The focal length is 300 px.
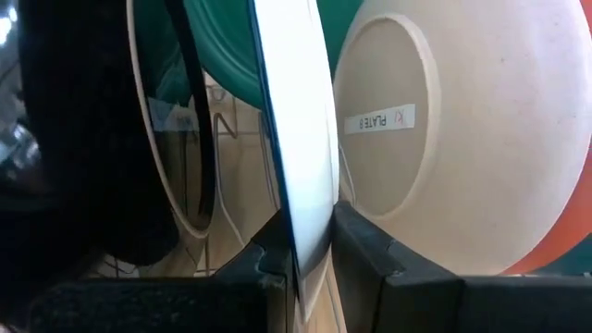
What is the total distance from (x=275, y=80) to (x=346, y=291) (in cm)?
6.0

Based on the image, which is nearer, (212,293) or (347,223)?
(212,293)

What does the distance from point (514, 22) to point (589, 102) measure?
38 mm

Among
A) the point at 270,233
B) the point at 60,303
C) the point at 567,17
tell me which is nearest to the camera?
the point at 60,303

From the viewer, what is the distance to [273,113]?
72 mm

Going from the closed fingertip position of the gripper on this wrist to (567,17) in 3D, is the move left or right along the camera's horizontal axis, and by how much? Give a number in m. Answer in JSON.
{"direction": "right", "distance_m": 0.082}

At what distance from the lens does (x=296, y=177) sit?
77 millimetres

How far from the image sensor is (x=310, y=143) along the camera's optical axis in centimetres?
8.0

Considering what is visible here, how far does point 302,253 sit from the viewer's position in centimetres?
8.1

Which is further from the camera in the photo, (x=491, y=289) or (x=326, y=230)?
(x=326, y=230)

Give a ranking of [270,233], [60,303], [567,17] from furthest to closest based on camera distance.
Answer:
[567,17] → [270,233] → [60,303]

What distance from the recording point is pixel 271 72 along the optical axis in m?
0.07

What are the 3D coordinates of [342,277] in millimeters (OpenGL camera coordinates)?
(14, -33, -86)

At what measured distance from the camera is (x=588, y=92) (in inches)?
4.00

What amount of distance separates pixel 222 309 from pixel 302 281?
52 mm

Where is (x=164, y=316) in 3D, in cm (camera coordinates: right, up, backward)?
(-1.5, -1.8, -3.5)

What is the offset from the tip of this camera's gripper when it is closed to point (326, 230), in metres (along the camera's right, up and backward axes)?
(-0.001, -0.002, 0.019)

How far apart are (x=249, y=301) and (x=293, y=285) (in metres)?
0.05

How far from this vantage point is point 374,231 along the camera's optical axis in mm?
79

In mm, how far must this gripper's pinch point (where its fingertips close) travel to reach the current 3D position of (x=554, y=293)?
77

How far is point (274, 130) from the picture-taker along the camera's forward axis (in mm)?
73

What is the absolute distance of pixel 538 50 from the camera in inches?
4.22

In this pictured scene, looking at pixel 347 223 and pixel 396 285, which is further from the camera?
pixel 347 223

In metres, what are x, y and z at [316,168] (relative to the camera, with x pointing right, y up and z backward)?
(0.006, -0.001, -0.082)

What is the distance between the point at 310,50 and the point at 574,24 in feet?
0.31

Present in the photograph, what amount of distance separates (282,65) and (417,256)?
5.4 cm
